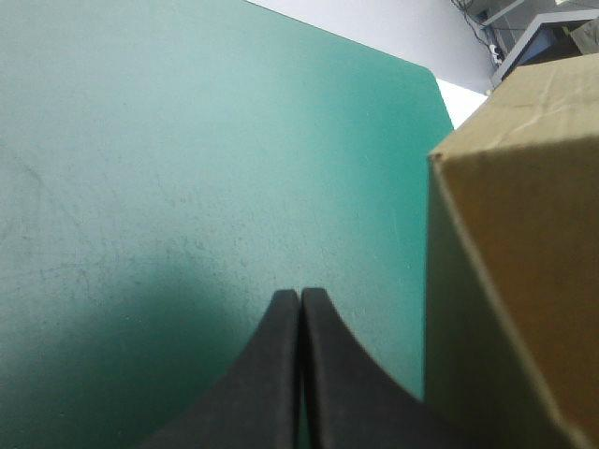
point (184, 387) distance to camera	36.8 cm
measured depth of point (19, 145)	35.3 cm
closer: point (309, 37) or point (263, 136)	point (263, 136)
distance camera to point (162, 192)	42.2 cm
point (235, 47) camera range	56.4 cm
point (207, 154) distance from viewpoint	47.3 cm
